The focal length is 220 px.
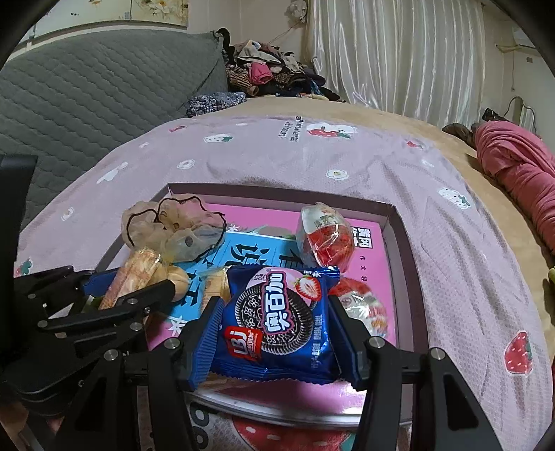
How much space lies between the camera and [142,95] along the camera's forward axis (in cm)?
65.6

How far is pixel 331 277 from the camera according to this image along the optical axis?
0.114 m

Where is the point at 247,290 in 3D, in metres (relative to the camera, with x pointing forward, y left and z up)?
(0.108, 0.015, -0.034)

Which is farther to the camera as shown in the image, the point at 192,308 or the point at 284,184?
the point at 284,184

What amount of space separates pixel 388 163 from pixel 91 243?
1.732 ft

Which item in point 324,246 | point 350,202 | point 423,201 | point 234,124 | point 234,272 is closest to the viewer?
point 234,272

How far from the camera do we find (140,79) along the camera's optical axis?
621 millimetres

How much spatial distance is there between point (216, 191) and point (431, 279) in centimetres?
27.7

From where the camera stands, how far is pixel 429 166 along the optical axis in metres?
0.401

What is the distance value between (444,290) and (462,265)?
0.060m

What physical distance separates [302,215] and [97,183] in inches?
18.34

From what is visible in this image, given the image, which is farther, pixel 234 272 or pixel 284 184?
pixel 284 184

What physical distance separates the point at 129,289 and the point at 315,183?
265 mm

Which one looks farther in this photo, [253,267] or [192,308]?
[192,308]

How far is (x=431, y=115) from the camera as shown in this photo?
1.791 meters

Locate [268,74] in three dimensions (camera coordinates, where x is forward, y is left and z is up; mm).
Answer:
(1294, 63, 1094)

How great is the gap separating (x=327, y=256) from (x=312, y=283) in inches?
2.35

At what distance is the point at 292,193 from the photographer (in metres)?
0.260

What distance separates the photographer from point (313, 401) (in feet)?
0.363

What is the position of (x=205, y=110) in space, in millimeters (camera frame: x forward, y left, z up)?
(931, 351, 578)

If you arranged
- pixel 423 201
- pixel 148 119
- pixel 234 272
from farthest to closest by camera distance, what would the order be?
pixel 148 119 → pixel 423 201 → pixel 234 272

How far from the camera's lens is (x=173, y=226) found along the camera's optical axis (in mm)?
201

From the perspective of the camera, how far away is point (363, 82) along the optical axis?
1.726m
